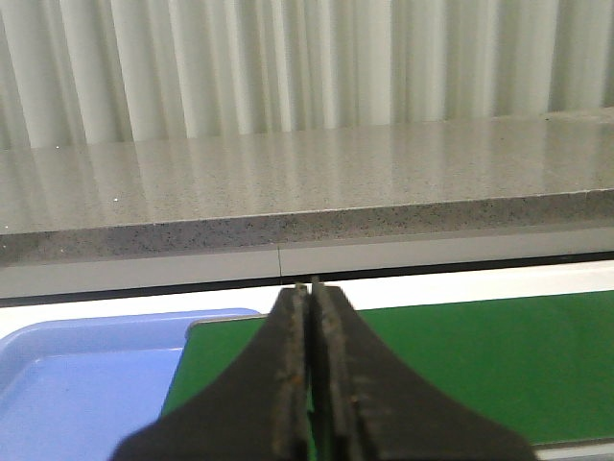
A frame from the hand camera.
The depth of the blue tray near x=87, y=369 is 46 centimeters.
Pixel x=342, y=72 has a depth from the camera of 106 centimeters.
Pixel x=200, y=18 sits 102 centimeters from the camera.
The depth at pixel x=300, y=124 is 111 centimeters.
Between pixel x=467, y=228 and pixel x=123, y=29, the lens is nearest to pixel x=467, y=228.
